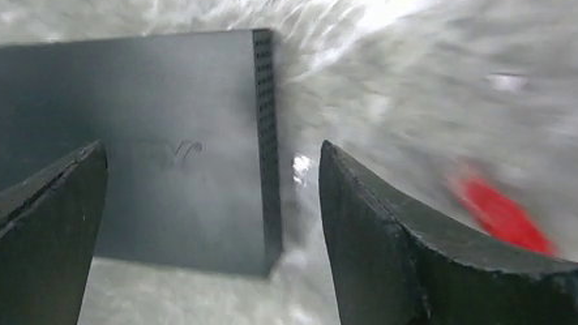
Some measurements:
Q: how much distance between gripper fingers and the red plug seen at (495, 212)
A: 10.6 centimeters.
